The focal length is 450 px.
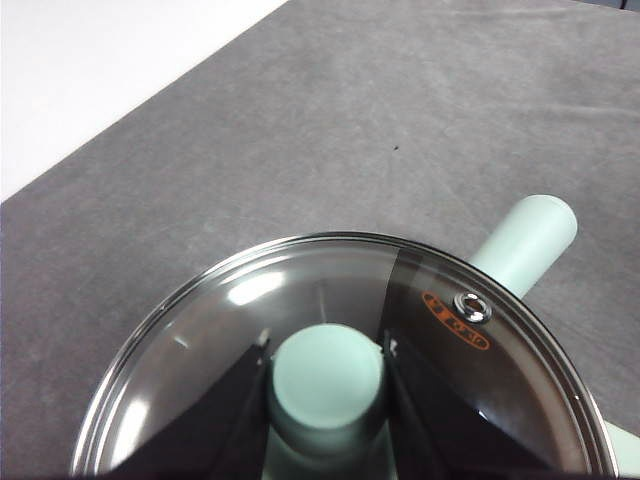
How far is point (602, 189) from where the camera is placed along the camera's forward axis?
1.270 feet

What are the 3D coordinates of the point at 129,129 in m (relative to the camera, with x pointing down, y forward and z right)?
(-0.118, 0.484, -0.210)

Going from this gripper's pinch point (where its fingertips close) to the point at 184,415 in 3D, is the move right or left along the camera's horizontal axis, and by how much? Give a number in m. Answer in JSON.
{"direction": "left", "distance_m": 0.027}

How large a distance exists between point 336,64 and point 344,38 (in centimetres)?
6.2

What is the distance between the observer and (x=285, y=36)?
0.58m

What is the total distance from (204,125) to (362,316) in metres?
0.37

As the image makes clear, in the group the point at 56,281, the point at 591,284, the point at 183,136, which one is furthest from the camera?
the point at 183,136

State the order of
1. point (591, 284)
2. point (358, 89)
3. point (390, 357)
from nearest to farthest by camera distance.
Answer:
1. point (390, 357)
2. point (591, 284)
3. point (358, 89)

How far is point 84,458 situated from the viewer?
0.451 feet

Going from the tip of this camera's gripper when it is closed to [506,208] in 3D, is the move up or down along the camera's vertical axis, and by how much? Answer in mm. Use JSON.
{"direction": "up", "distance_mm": 57}

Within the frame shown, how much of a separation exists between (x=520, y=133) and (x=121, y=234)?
1.240 feet

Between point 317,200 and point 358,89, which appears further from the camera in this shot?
point 358,89

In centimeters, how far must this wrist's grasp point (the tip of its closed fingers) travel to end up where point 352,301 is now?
5.6

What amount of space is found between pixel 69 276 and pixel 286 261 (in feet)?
0.87

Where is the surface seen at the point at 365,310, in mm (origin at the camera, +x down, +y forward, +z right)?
(27, 175, 15)

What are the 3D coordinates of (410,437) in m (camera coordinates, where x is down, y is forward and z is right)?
(0.040, 0.093, 0.017)

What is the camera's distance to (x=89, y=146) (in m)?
0.47

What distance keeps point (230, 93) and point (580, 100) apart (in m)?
0.37

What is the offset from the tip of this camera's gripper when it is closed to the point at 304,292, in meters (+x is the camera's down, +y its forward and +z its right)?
(-0.009, 0.059, -0.010)

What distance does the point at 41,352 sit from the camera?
1.064 ft

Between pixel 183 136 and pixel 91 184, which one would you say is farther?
pixel 183 136

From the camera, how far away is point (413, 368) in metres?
0.10

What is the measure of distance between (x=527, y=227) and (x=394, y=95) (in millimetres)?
314

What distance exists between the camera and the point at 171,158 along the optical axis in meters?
0.45

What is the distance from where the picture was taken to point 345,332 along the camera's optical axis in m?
0.11

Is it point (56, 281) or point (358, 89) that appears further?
point (358, 89)

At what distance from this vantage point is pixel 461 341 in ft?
0.54
